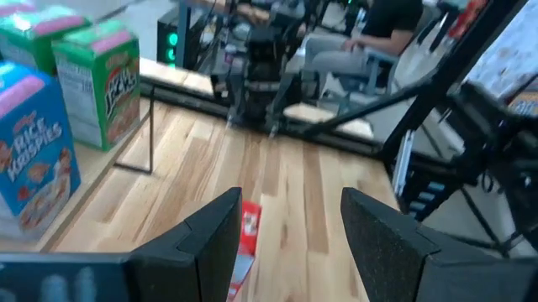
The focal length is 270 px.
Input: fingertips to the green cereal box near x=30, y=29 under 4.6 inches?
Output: No
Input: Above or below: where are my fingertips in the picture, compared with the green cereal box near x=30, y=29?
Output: Below
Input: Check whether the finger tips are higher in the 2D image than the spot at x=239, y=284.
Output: Yes
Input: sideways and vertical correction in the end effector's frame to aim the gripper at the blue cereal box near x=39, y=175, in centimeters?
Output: Left: 19.2 centimeters and down: 3.4 centimeters
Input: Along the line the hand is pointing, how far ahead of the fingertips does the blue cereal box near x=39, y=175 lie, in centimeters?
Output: 9.6 centimeters
